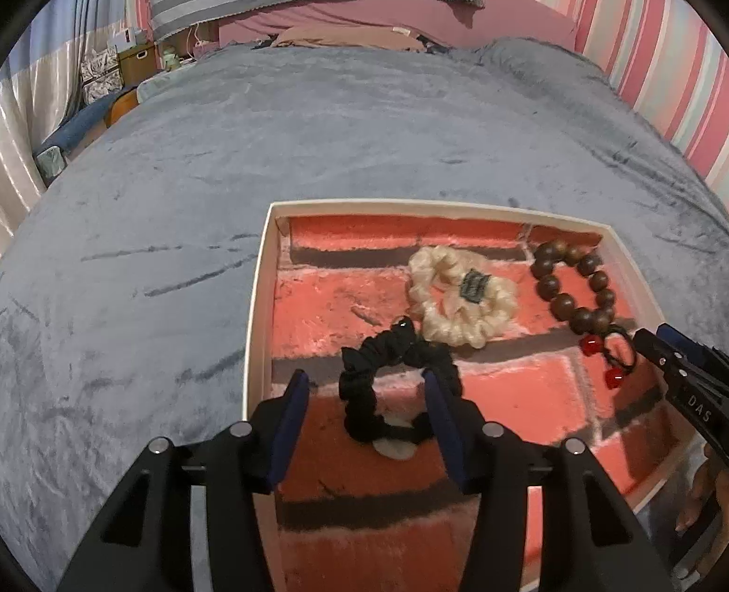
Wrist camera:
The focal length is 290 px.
Tell which is farther away: the bed seen at column 176, row 225 or the cream scrunchie seen at column 455, row 298.
the bed
is the black scrunchie seen at column 397, row 389 closer than 8 centimetres to the camera
Answer yes or no.
no
From the camera's point of view, how much farther is the grey blanket seen at column 317, row 130 than the surface at column 609, row 384? No need to be exact. Spell it out.
seventeen centimetres
Estimate the distance between the camera and the white-rimmed tray seen at column 263, row 291. No need to be exact. Spell it out.
sixteen centimetres
I need the actual distance from the grey blanket seen at column 317, row 130 to the cream scrunchie seen at column 455, row 298, not the on-screen one. No need to be exact. Spell it out.
twenty-nine centimetres
